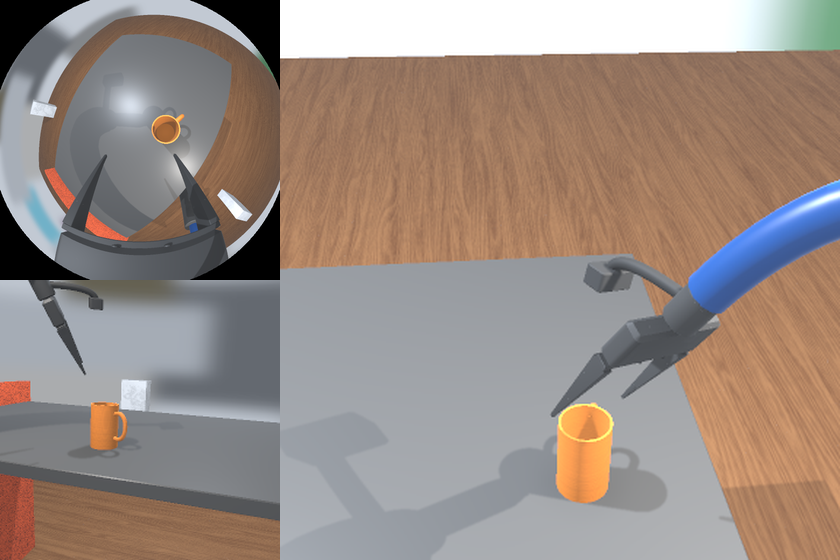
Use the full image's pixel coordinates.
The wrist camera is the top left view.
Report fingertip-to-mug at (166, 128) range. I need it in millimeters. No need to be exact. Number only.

201

